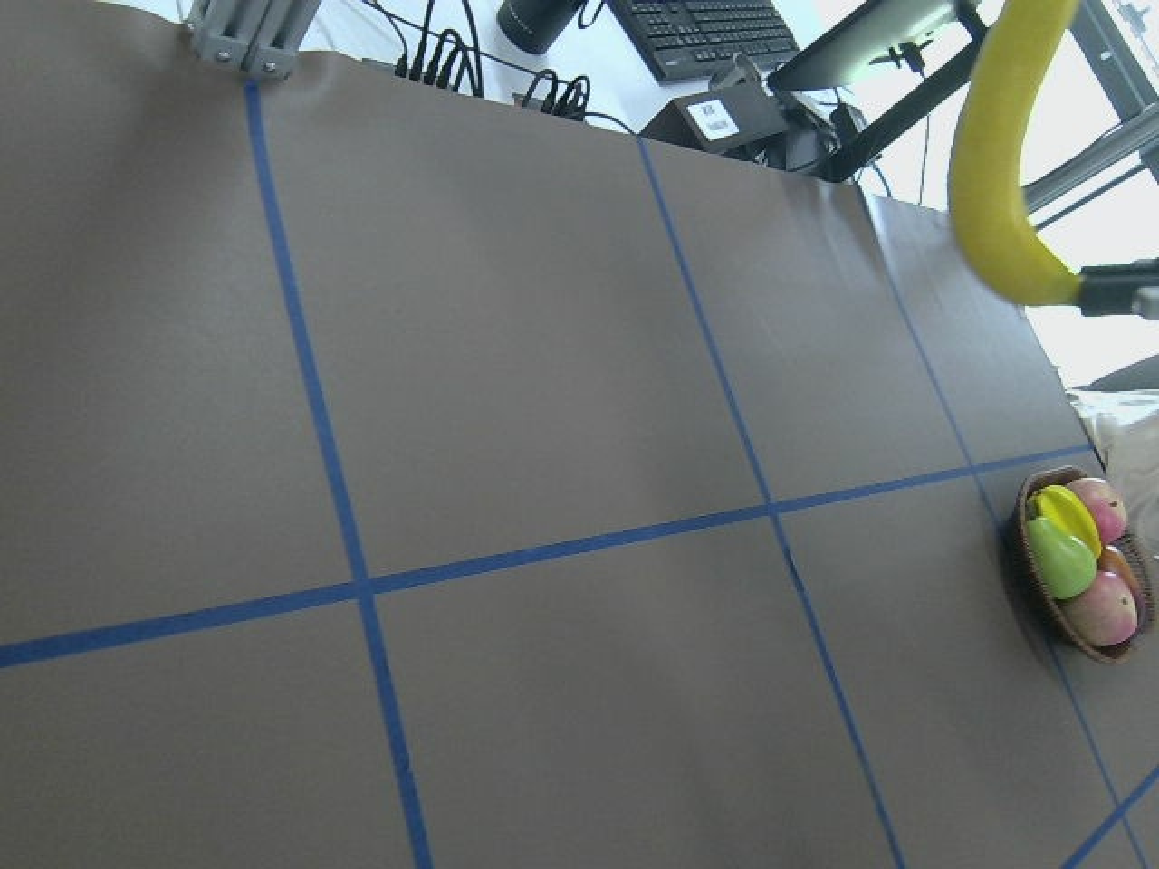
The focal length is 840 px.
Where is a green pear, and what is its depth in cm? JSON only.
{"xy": [1063, 560], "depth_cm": 92.5}
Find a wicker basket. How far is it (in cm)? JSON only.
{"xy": [1116, 652], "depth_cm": 96.4}
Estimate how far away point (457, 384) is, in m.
0.59
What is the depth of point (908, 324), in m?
1.06
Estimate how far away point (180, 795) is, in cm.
39.7
